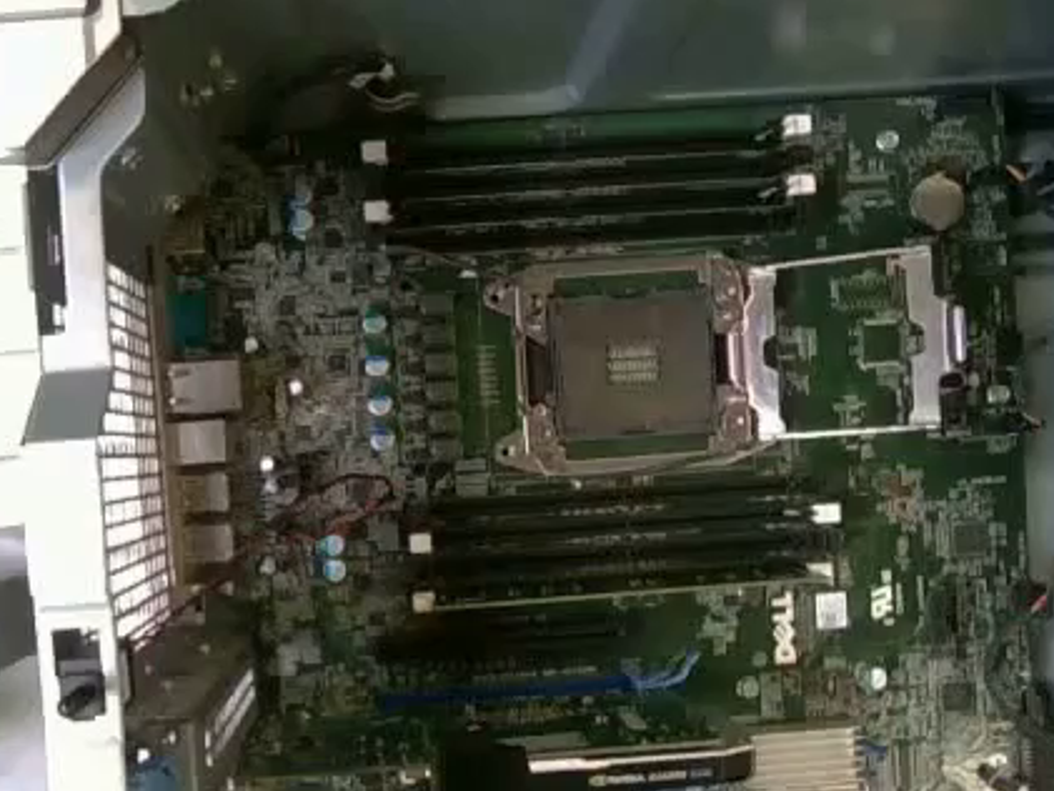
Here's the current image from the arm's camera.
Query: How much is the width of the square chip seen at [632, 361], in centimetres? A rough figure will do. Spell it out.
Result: six centimetres
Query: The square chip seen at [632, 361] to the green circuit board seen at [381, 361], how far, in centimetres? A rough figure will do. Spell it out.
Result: nine centimetres
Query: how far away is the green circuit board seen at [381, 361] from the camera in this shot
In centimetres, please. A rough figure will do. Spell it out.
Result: thirty-five centimetres
